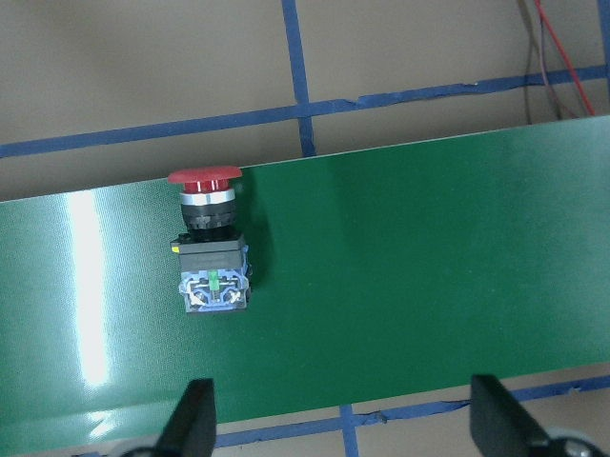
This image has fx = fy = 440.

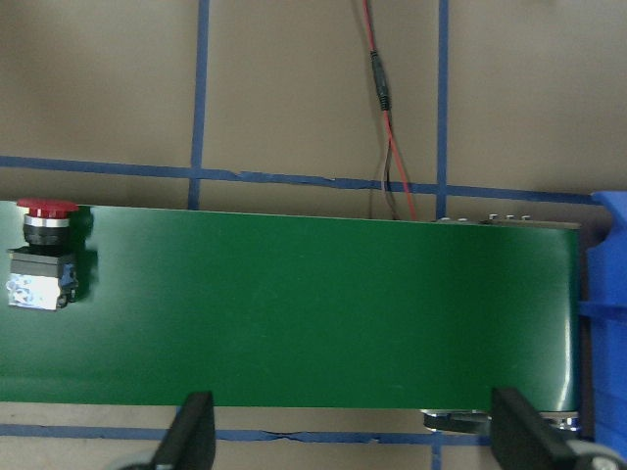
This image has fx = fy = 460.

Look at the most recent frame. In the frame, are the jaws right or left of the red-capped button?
right
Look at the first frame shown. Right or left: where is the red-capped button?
left
